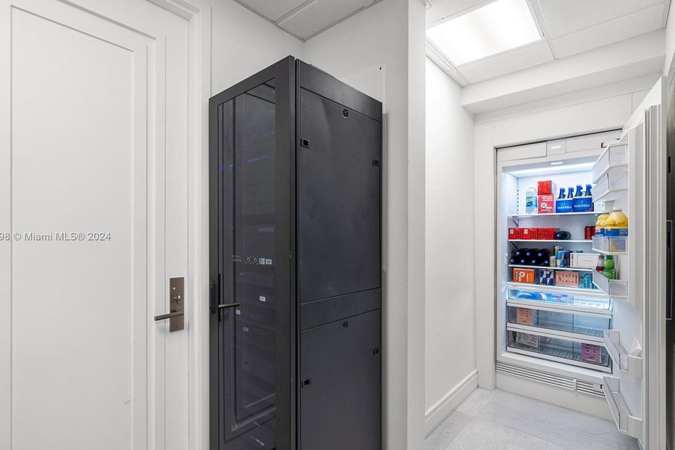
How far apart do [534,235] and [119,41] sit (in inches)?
131

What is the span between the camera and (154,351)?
162 centimetres

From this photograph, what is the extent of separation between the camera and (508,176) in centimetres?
326

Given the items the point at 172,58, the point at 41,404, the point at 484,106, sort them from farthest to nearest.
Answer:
the point at 484,106, the point at 172,58, the point at 41,404

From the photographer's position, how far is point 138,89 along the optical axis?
1624 millimetres

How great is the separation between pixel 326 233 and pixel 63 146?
3.72 feet

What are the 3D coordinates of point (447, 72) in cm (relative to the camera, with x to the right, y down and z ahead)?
(90, -124, 280)

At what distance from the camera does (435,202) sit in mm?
2591

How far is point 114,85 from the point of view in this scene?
1.56m

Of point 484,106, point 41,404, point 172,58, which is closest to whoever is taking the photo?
point 41,404

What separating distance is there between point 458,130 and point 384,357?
2.08 metres

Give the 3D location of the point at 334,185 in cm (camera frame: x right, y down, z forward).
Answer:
(-1, -18, 159)

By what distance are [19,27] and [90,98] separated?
0.30 m

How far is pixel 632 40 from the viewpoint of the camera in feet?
7.54

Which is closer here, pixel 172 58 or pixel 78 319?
pixel 78 319

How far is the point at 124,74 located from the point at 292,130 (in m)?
0.85

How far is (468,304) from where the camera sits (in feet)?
10.0

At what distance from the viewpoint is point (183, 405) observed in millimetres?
1701

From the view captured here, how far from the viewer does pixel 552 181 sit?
3193mm

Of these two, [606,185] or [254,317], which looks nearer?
[254,317]

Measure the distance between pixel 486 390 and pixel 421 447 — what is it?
158 centimetres

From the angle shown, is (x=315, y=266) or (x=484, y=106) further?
(x=484, y=106)

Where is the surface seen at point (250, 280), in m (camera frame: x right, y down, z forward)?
(-0.43, 0.27, 1.66)
